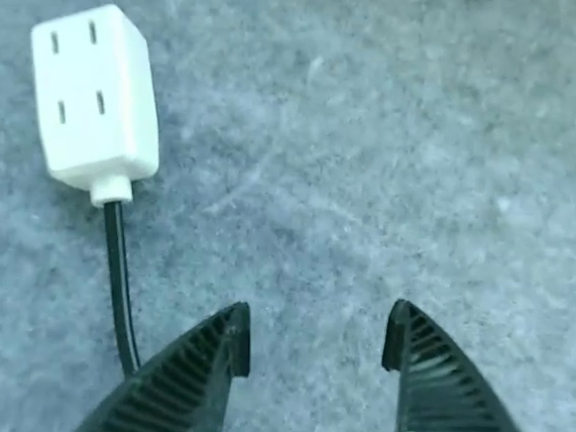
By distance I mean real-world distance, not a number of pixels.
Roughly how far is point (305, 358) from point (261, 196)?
0.176ft

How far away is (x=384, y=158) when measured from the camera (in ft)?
0.514

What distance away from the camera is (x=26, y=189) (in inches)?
5.72

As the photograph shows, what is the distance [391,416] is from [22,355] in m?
0.113

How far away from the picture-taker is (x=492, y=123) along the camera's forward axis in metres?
0.163

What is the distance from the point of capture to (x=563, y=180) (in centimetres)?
16.1

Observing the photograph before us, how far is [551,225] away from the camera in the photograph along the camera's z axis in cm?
15.7

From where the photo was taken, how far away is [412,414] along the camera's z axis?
3.28 inches

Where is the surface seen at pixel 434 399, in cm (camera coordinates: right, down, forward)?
(2.8, 3.5, 8.7)

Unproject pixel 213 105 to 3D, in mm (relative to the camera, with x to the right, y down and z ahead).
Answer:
(-25, -38, 156)

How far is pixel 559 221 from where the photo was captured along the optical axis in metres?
0.157

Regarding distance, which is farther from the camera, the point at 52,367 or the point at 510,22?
the point at 510,22

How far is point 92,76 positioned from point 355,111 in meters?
0.084

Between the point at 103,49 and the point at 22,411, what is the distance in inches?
4.24

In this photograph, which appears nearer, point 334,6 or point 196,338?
point 196,338

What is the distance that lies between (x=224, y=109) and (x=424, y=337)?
0.097 m

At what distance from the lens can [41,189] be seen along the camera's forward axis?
0.478 feet

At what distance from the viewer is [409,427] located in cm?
8.1

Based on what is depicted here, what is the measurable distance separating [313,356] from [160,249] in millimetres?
59

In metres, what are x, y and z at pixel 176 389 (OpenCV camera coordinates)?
(-0.022, 0.035, 0.090)
